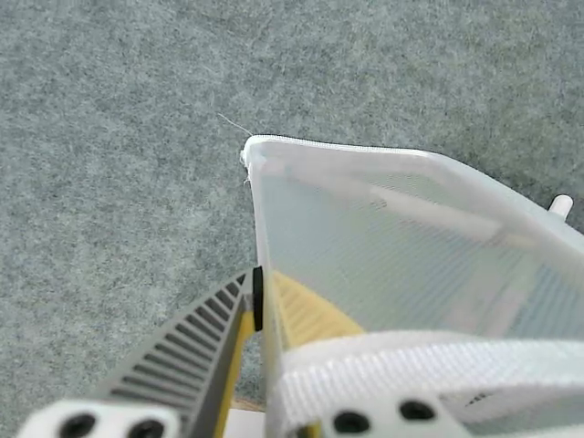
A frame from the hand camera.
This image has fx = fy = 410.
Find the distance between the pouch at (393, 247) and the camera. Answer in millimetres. 190 mm.
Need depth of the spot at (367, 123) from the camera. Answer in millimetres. 259 mm.
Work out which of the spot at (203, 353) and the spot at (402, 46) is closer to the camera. The spot at (203, 353).
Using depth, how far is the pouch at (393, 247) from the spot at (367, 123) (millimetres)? 99 mm.
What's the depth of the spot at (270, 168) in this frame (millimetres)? 217 mm.
